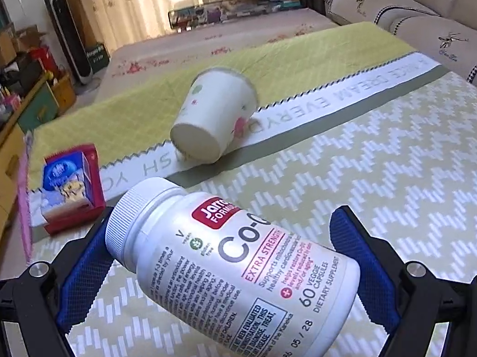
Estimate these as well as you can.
the paper cup-the white pill bottle closer to camera: white pill bottle
the paper cup physical width (cm): 6.1
